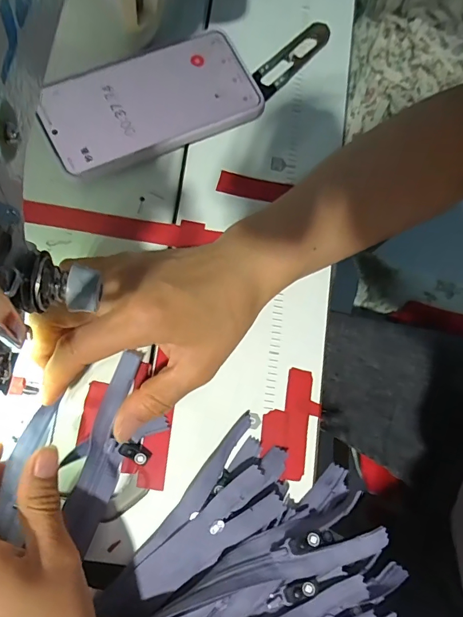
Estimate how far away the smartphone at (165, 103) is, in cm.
29.6
